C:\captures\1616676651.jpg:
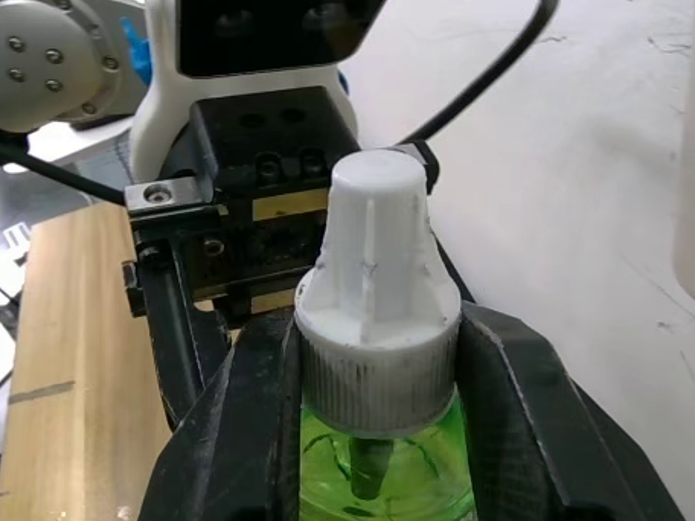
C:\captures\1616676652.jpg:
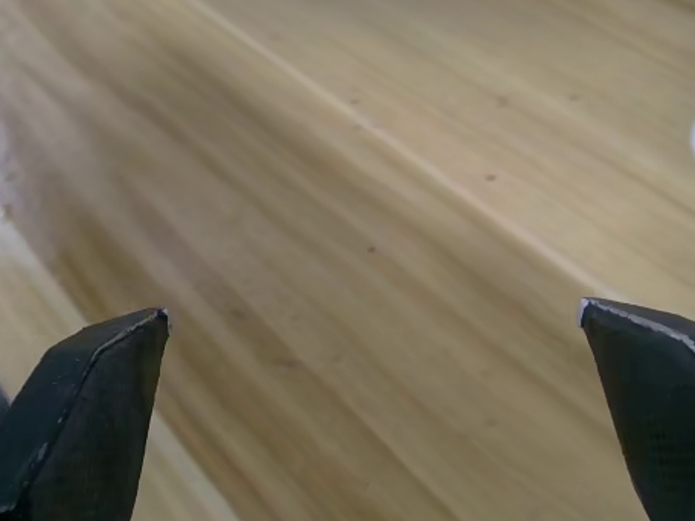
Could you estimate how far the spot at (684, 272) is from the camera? 0.184 m
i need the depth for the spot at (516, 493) 0.171 m
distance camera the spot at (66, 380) 0.069 m
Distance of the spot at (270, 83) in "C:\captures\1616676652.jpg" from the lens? 0.246 m
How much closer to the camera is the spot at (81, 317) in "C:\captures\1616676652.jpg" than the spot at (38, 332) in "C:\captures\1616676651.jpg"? 0.224 m
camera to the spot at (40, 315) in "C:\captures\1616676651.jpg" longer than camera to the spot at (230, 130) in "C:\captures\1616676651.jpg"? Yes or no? yes
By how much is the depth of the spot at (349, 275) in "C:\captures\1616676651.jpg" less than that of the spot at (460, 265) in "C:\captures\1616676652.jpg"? 0.112 m
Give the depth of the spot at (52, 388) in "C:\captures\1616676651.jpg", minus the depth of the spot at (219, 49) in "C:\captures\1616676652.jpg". 0.144 m
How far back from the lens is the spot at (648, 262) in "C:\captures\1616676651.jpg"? 0.220 m
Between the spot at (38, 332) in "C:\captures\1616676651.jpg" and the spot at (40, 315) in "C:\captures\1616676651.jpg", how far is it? 0.022 m
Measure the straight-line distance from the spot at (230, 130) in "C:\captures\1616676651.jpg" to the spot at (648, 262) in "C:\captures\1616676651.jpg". 0.163 m
